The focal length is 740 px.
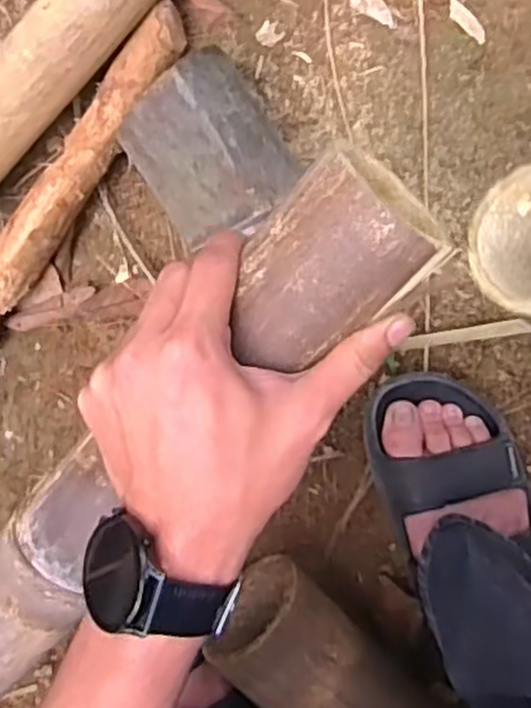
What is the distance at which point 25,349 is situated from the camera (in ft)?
2.008

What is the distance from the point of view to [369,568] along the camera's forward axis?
633 millimetres

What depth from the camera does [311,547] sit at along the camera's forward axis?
630mm

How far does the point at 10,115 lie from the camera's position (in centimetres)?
50.9

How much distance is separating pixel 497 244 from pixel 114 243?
372 millimetres

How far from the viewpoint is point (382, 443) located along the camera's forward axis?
1.899ft

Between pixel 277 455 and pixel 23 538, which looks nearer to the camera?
pixel 277 455

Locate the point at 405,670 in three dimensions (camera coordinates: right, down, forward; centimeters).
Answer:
(11.0, 24.8, 63.2)

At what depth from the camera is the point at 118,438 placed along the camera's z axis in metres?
0.307

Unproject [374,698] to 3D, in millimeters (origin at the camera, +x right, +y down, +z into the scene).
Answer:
(77, 245, 574)

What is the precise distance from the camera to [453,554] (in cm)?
49.5

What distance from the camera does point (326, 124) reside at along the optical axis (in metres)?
0.572

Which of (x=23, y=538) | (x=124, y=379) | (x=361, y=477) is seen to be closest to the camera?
(x=124, y=379)

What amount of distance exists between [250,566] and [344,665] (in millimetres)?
106

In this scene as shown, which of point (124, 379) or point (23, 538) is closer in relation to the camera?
point (124, 379)

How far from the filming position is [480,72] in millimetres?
557

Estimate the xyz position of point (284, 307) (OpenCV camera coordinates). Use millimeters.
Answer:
(7, -20, 303)

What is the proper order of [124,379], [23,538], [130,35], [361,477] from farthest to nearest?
[361,477] > [130,35] > [23,538] > [124,379]

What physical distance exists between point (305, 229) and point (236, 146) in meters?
0.218

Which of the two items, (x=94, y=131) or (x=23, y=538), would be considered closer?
(x=23, y=538)

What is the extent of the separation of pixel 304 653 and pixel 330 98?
1.335ft

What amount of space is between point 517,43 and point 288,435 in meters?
0.411

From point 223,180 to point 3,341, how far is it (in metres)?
0.248
